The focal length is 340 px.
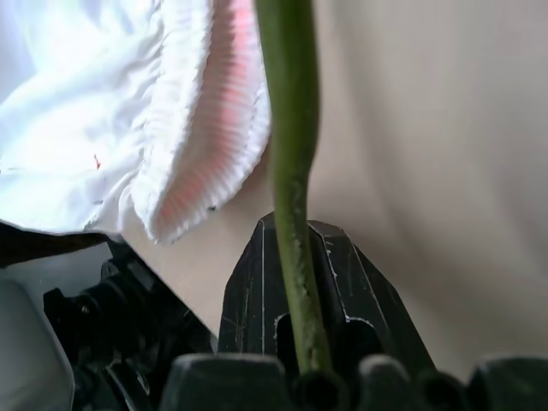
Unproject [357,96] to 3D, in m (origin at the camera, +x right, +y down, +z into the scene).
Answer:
(0.024, -0.029, 0.091)

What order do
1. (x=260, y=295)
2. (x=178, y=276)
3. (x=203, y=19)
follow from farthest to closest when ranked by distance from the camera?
(x=178, y=276), (x=203, y=19), (x=260, y=295)

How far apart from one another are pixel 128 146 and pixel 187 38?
1.75 inches

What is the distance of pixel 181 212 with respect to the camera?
0.11 m

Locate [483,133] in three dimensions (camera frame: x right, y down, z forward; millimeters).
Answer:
(48, -16, 76)

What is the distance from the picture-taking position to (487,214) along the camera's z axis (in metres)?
0.08

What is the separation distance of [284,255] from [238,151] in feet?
0.16

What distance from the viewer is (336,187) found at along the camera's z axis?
3.97 inches

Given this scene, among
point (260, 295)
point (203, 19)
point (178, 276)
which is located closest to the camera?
point (260, 295)

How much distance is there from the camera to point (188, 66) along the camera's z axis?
10.1 centimetres

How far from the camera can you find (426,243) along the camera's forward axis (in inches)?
3.49

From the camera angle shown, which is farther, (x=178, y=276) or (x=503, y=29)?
(x=178, y=276)

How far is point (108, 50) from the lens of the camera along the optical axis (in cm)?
12.8

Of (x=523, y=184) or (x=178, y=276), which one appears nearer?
(x=523, y=184)

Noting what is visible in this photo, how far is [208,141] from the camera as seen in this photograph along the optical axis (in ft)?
0.36

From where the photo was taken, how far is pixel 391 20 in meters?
0.08

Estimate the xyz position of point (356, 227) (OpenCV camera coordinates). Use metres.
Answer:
(0.026, 0.007, 0.100)

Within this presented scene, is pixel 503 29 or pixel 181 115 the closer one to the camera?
pixel 503 29

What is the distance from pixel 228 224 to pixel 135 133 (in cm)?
4.7

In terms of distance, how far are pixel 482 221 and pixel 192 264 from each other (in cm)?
11.5

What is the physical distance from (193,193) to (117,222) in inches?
1.39

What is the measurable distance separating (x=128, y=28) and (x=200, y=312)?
0.399 ft

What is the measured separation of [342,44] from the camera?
9.0 centimetres
